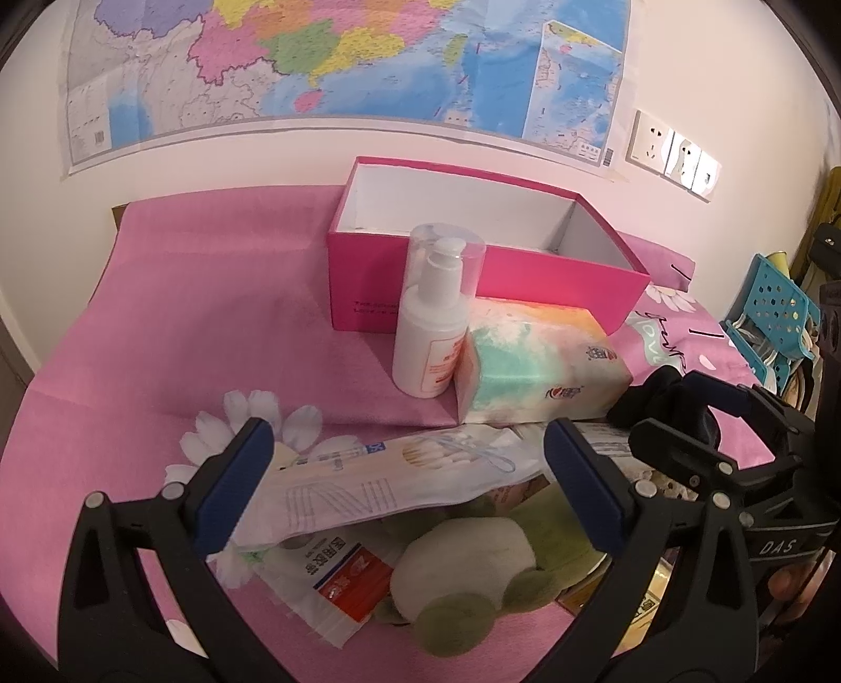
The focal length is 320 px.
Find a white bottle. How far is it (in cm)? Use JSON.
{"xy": [433, 307], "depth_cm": 18.4}
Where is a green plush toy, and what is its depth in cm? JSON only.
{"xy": [468, 568], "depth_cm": 10.2}
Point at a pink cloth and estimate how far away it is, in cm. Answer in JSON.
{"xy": [208, 302], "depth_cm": 27.7}
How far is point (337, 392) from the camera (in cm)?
22.1
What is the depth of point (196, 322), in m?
0.253
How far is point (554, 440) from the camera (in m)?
0.099
